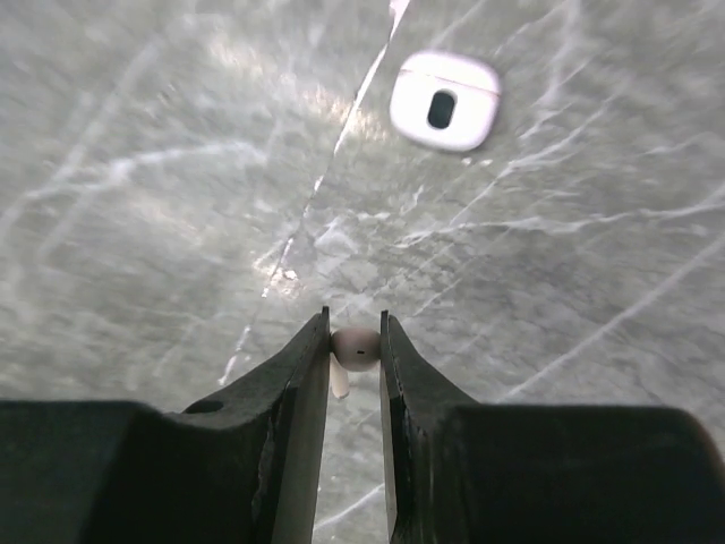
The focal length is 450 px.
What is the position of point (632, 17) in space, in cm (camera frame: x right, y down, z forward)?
(13.5, -13.0, 22.7)

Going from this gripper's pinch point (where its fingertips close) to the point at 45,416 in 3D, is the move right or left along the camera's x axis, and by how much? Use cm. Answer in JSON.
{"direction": "left", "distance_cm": 1.9}

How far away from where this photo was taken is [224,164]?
10.28 inches

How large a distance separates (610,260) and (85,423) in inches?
10.47

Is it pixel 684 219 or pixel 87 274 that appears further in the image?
pixel 87 274

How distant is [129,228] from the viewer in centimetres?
27.4

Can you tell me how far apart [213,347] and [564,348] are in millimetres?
214

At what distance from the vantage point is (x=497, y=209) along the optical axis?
0.819ft

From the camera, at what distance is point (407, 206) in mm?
255

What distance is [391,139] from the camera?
9.82 inches

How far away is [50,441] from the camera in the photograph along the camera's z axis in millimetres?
32

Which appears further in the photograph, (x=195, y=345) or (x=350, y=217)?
(x=195, y=345)

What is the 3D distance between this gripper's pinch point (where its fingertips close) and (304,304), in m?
0.126

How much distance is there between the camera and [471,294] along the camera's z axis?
25.9 centimetres

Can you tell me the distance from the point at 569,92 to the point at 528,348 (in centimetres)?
14.4

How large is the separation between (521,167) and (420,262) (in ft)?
0.251

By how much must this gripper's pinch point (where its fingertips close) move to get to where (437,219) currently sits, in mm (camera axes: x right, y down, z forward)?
(43, -47, 105)

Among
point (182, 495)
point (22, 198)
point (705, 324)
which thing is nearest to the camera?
point (182, 495)

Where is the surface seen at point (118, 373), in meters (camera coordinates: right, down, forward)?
(-0.167, 0.069, 0.292)

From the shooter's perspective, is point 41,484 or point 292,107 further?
point 292,107

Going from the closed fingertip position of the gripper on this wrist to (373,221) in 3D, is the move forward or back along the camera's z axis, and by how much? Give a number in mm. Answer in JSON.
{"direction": "forward", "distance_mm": 109}

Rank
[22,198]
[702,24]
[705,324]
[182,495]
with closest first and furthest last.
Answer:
1. [182,495]
2. [702,24]
3. [705,324]
4. [22,198]

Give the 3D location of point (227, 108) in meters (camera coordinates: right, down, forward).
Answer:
(-0.083, -0.093, 0.256)

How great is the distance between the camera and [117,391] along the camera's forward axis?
0.294 m

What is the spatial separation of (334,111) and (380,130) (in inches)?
1.09

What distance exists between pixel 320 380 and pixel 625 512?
66 millimetres

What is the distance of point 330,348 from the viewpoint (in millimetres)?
109
